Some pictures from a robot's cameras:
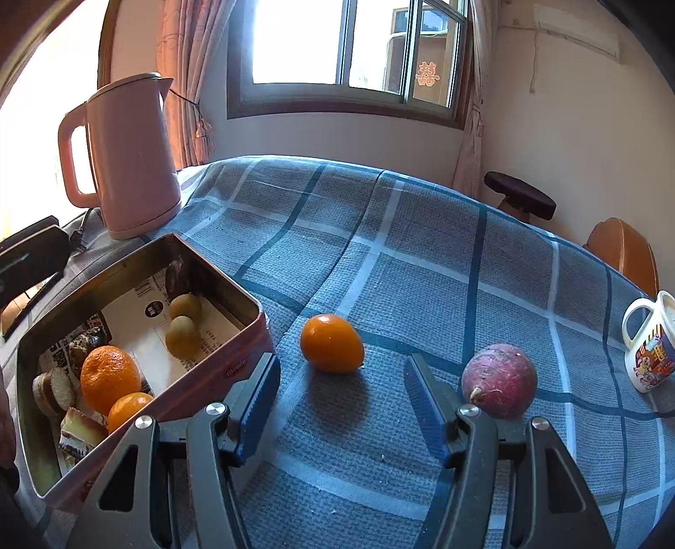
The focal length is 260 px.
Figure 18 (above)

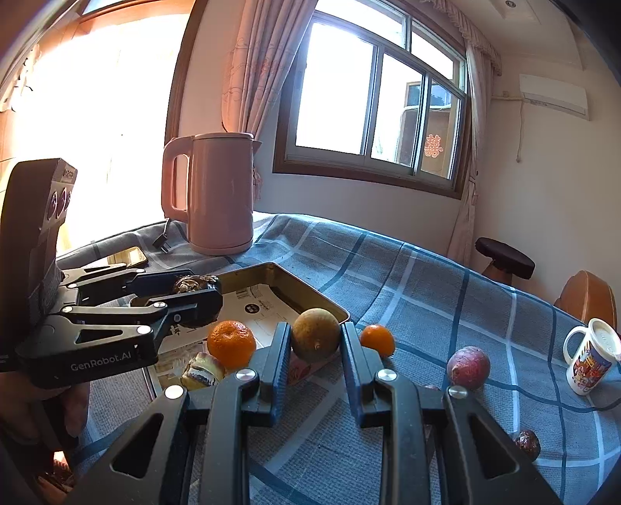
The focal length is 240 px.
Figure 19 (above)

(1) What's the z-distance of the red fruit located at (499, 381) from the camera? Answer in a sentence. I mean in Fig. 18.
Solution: The depth is 12.0 centimetres.
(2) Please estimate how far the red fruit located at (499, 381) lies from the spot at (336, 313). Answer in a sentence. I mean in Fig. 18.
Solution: I get 12.8 centimetres.
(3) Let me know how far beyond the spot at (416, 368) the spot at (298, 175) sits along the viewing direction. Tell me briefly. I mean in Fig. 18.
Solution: Roughly 21.2 centimetres farther from the camera.
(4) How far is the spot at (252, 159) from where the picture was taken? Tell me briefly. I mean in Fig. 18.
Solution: About 34.4 centimetres.
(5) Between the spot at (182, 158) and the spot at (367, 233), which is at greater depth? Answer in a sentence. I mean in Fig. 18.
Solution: The spot at (182, 158) is more distant.
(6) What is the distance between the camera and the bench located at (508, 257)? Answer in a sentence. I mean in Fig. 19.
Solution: I'd estimate 142.2 centimetres.
